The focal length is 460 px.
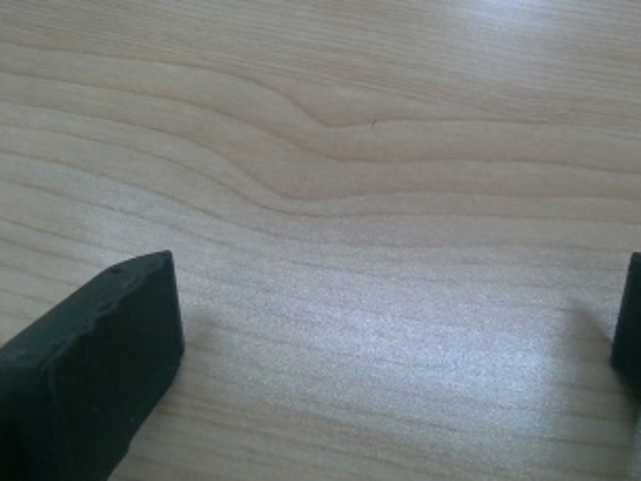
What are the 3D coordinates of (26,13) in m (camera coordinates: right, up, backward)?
(-0.095, 0.073, -0.155)

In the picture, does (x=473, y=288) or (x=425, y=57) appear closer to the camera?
(x=473, y=288)

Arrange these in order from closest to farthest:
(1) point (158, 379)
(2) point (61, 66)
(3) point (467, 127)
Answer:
1. (1) point (158, 379)
2. (3) point (467, 127)
3. (2) point (61, 66)

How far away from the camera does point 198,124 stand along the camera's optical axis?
0.128 m

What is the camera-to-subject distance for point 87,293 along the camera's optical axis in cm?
7.1

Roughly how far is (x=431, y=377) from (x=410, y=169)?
0.171ft

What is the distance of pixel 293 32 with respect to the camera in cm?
14.3

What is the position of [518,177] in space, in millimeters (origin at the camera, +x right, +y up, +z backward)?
(50, 16, -113)

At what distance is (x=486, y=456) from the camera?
0.279 feet

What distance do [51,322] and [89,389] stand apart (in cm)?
1.0

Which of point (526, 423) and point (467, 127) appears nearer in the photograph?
point (526, 423)

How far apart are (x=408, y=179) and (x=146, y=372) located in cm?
7.4

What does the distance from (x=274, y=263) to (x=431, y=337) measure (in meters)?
0.039

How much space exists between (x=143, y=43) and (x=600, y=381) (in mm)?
154

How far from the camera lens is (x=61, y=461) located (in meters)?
0.059

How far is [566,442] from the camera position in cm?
8.5

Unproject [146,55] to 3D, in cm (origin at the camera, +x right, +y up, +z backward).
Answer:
(-5.2, 5.6, -14.2)

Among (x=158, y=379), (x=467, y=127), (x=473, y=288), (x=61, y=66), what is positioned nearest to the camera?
(x=158, y=379)

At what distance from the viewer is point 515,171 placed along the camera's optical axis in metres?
0.114

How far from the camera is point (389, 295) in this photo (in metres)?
0.101

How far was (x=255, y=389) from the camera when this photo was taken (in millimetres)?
95

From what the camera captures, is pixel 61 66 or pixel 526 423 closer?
pixel 526 423

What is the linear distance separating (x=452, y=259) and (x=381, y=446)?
43 millimetres
